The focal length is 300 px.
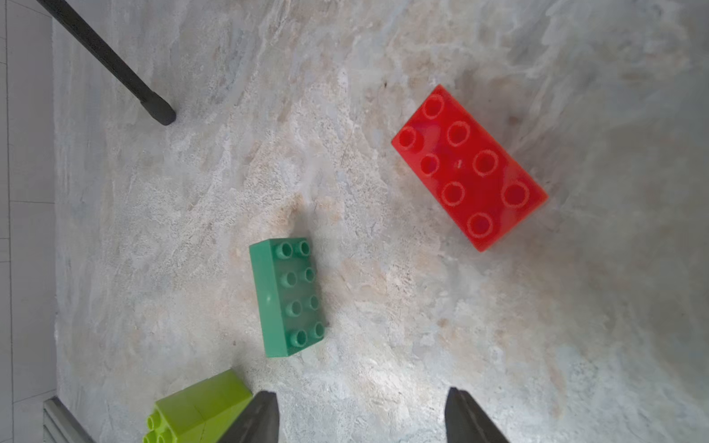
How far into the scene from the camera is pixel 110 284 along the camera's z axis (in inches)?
15.47

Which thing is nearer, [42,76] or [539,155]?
[539,155]

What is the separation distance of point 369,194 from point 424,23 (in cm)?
8.7

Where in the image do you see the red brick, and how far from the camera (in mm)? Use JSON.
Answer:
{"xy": [468, 167], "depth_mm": 126}

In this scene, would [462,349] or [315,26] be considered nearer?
[462,349]

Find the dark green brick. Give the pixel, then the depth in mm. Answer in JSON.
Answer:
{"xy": [289, 297], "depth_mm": 177}

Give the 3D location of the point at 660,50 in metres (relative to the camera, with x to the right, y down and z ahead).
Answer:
(0.109, -0.057, 0.107)

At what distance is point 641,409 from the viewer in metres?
0.109

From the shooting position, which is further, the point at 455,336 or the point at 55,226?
the point at 55,226

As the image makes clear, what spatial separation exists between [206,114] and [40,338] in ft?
2.025

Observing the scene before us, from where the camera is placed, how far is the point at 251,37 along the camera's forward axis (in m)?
0.233

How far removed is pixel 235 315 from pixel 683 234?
0.265 metres

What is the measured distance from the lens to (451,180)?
13.0cm

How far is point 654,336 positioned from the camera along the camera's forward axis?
4.22 inches

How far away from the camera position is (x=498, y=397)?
0.447ft

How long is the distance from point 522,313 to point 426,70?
119 mm

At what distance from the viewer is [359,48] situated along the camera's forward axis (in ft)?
0.587

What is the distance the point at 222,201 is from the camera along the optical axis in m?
0.255

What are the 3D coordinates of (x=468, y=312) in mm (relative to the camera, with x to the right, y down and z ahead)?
(55, 41, 144)
